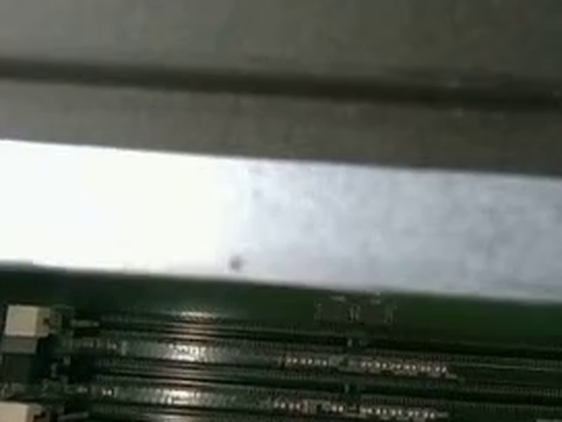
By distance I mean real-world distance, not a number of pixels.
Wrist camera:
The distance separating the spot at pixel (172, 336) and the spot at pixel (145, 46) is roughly 155 mm.
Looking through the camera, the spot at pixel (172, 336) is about 193 mm away.
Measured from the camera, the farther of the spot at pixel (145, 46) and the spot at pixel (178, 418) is the spot at pixel (178, 418).
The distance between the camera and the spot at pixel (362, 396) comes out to 185 mm.
